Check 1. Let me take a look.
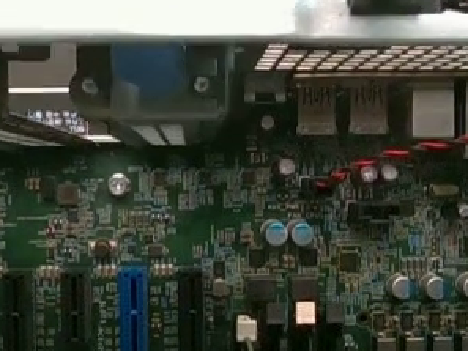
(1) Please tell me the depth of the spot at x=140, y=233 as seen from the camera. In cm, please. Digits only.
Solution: 22.7
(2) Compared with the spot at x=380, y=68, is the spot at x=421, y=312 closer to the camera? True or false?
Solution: False.
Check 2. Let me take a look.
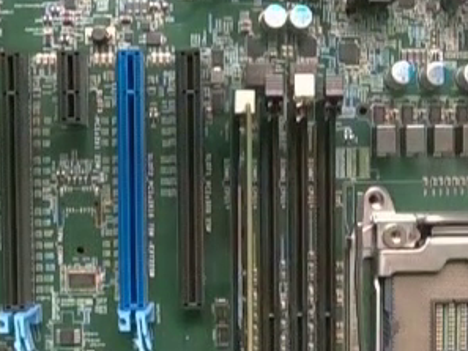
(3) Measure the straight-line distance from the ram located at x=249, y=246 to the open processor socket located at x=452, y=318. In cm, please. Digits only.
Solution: 8.1
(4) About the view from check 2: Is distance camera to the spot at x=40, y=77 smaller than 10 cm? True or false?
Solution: False.
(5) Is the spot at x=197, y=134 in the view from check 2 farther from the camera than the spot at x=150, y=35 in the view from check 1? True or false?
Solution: True.
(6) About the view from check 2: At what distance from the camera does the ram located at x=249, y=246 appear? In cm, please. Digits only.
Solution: 22.6
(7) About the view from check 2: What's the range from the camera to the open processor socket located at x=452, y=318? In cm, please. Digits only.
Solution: 23.1
